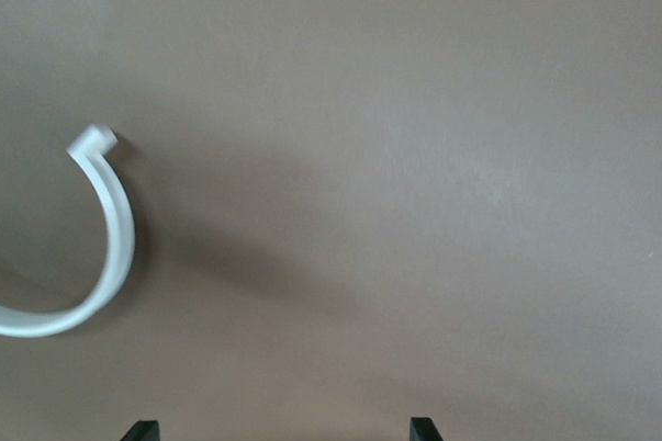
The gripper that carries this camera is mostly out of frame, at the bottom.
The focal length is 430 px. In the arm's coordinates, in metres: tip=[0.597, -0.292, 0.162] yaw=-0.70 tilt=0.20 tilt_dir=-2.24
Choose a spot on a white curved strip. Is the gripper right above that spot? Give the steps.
White curved strip: at (87, 150)
Going straight down, the gripper lands at: (298, 286)
Offset right in the picture: about -0.137 m
Offset up in the picture: about 0.105 m
Picture right, in the arm's axes = (cos(yaw), sin(yaw)) = (cos(-0.70), sin(-0.70)) = (0.765, -0.644)
Picture up, in the arm's axes = (-sin(yaw), cos(yaw)) = (0.644, 0.765)
Move = offset right * picture right + offset up * picture up = -0.137 * (0.765, -0.644) + 0.105 * (0.644, 0.765) = (-0.037, 0.169) m
Target = tip + move = (0.597, -0.292) + (-0.037, 0.169) = (0.560, -0.123) m
Length of the move = sqrt((-0.037)^2 + 0.169^2) = 0.173 m
Lined up (within 0.02 m)? 0.173 >= 0.02, so no
